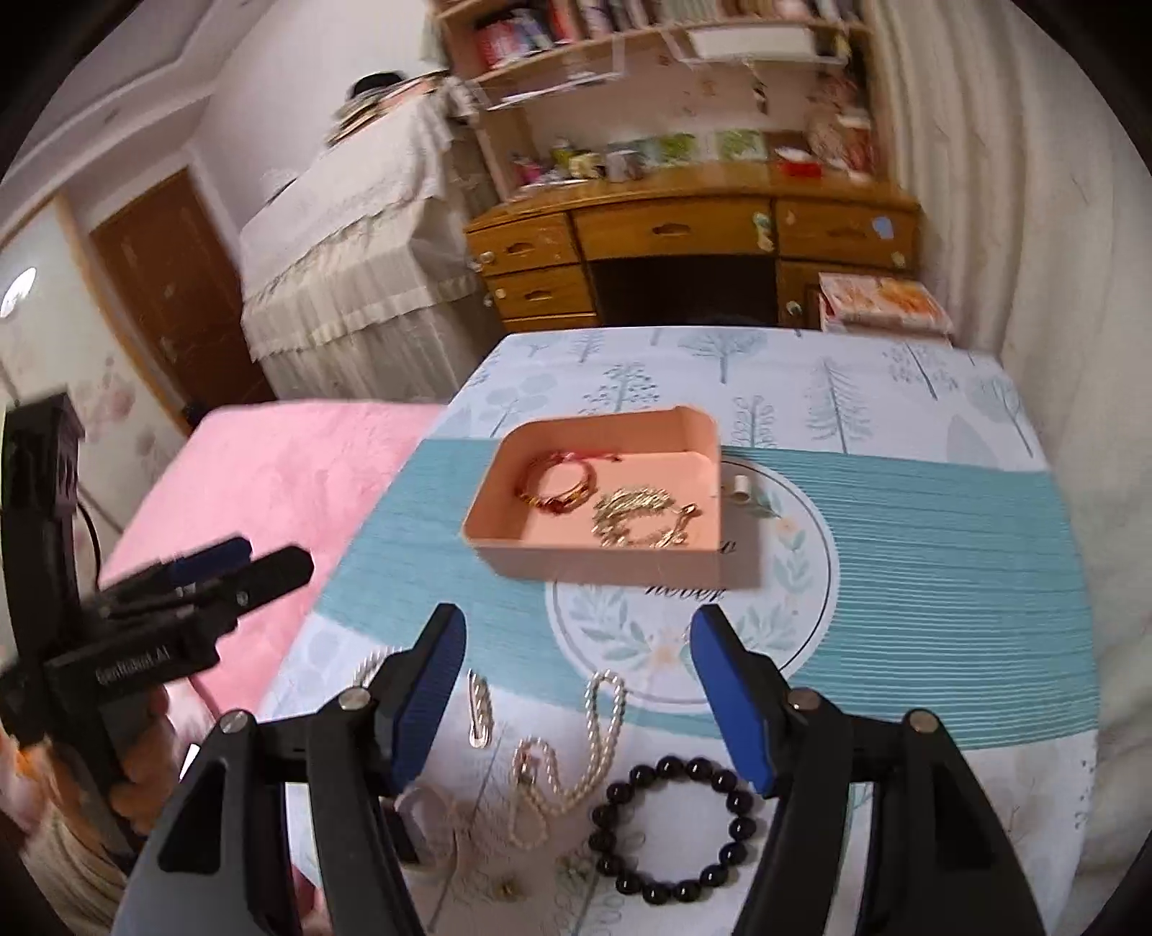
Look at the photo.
Side to side, the width of the box at (669, 450) is about 18.6cm.
In camera coordinates, the dresser at (538, 248) has a depth of 105.7cm.
The camera is separated from the box at (669, 450) by 36.1cm.
